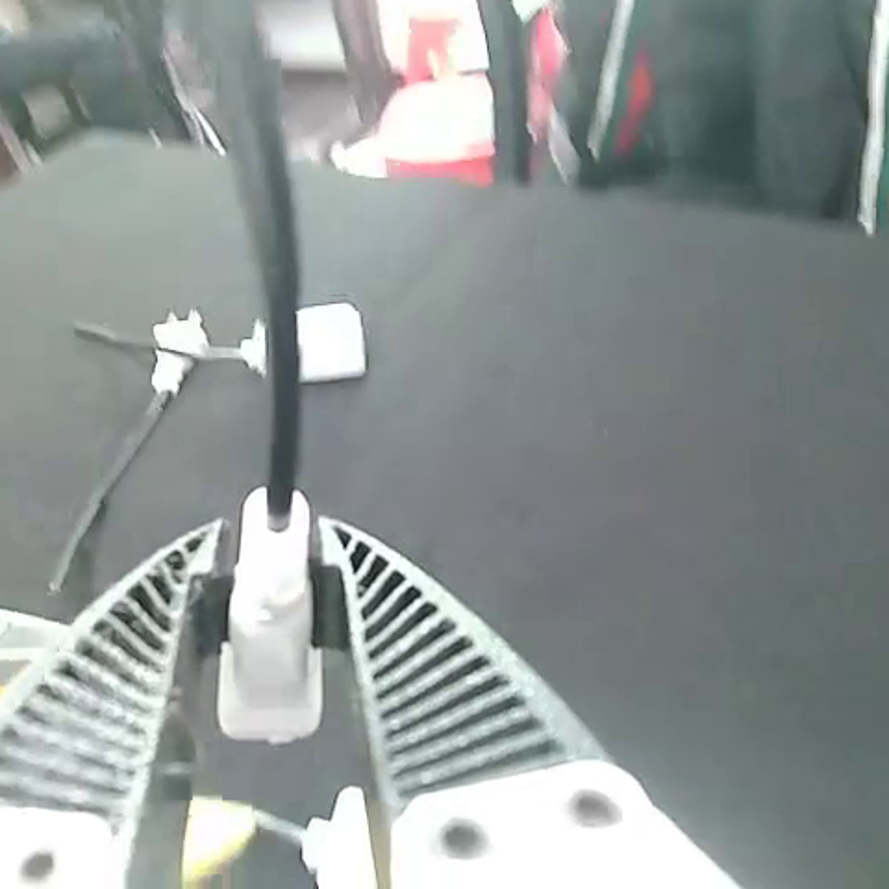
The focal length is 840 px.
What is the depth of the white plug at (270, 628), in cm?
12.7
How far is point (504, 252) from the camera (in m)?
0.445
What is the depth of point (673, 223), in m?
0.429
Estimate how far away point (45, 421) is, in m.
0.432
